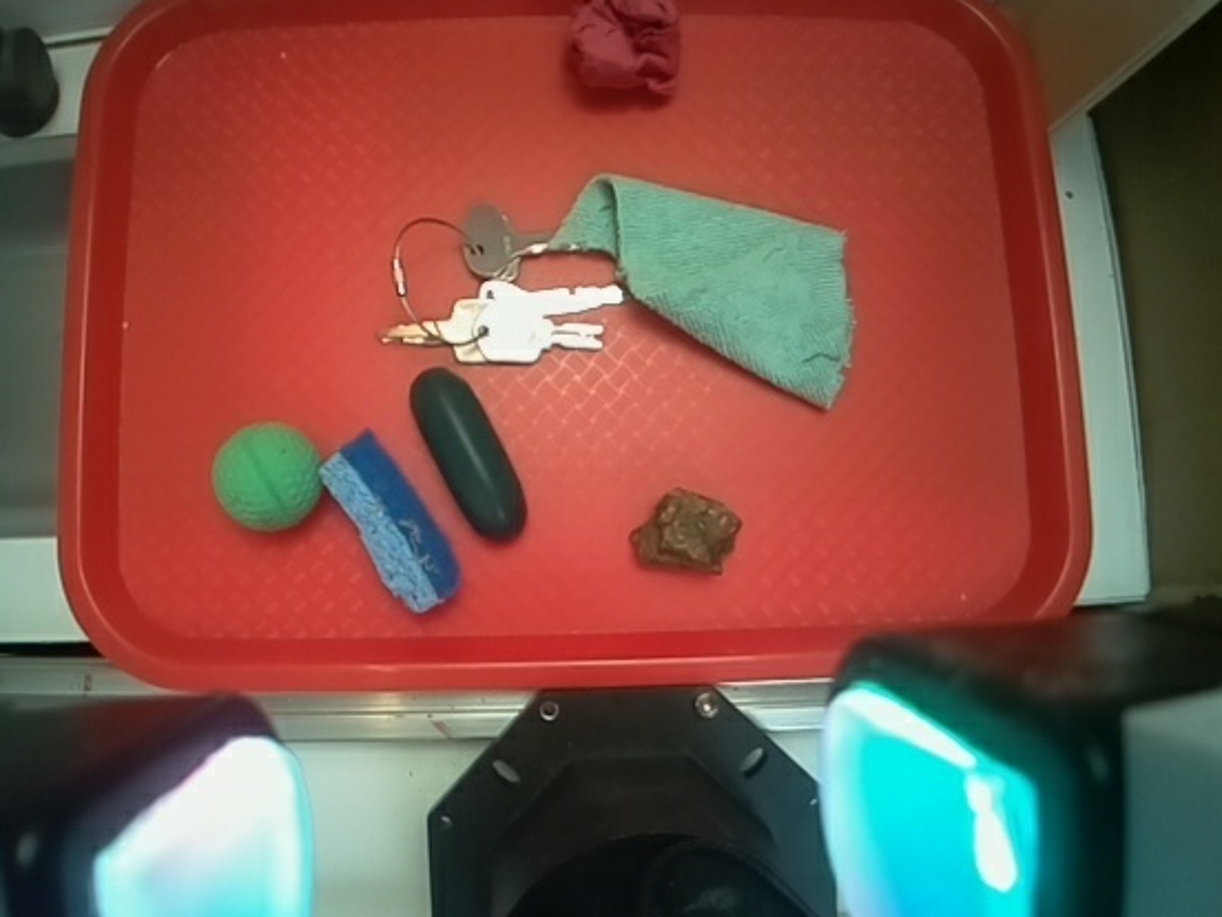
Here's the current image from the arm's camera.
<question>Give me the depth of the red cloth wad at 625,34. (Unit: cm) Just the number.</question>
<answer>29.1</answer>
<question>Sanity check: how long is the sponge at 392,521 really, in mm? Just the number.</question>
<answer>66</answer>
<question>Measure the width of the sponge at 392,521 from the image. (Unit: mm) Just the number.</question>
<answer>25</answer>
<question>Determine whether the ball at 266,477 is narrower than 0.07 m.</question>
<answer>yes</answer>
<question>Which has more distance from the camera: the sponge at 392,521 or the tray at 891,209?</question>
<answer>tray</answer>
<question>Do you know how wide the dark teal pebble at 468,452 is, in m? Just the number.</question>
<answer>0.025</answer>
